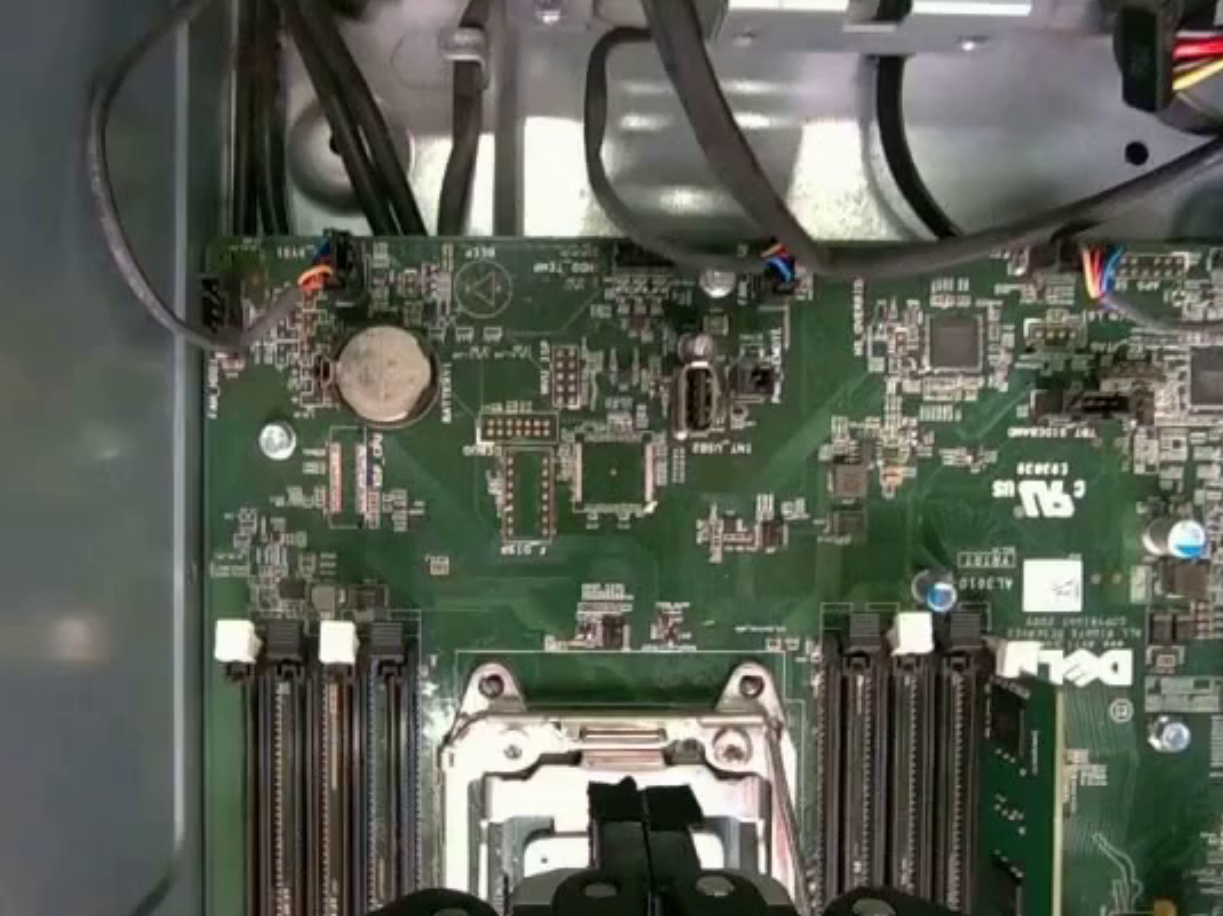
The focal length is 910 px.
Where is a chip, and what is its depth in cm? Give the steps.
Pixel: (1214, 365)
Edges: (1216, 346), (1216, 406)
Apparent size = 406 - 346 = 60 px
Actual size ≈ 1.3 cm
Depth = focal length × actual size / apparent size = 910 × 1.3 / 60 = 19.7 cm
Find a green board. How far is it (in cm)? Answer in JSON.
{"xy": [656, 488], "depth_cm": 19.6}
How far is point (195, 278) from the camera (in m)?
0.190
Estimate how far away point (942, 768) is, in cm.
19.3
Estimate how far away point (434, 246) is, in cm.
19.5
